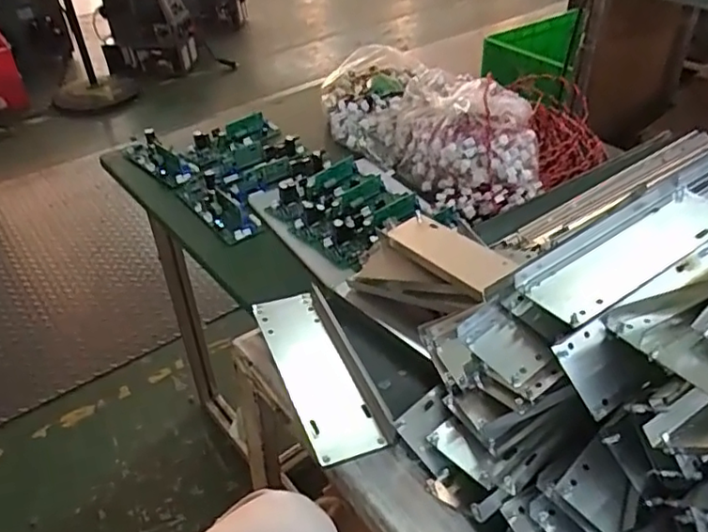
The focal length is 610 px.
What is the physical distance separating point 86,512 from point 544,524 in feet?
3.78

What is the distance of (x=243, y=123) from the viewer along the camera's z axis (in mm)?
1114

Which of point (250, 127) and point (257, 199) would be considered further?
point (250, 127)

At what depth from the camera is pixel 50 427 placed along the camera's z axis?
147.9cm

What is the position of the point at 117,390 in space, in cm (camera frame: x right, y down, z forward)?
(-60.3, 31.8, 154.9)

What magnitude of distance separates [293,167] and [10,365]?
1.24 metres

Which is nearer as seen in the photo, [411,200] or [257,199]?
[411,200]

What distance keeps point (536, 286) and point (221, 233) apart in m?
0.52

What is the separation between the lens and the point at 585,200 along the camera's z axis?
768 millimetres

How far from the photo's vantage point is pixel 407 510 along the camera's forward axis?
1.545 ft

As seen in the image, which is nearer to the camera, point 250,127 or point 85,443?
point 250,127

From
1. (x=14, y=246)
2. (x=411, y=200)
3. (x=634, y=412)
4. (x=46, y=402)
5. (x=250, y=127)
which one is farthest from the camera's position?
(x=14, y=246)

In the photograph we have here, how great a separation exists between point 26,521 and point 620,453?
129.5cm

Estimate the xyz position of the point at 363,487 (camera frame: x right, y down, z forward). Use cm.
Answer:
(0.8, 17.7, 48.7)

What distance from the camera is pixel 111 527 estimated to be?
1.26 meters

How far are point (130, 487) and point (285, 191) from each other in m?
0.83

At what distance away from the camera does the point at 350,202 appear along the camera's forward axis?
884mm

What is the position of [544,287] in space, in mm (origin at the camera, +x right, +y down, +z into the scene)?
(152, 17, 484)

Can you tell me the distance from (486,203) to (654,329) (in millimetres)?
471

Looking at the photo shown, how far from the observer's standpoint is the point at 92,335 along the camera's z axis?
68.27 inches

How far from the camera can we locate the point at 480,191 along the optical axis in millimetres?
878

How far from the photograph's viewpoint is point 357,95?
3.641 ft

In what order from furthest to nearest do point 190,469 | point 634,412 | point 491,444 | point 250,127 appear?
1. point 190,469
2. point 250,127
3. point 491,444
4. point 634,412
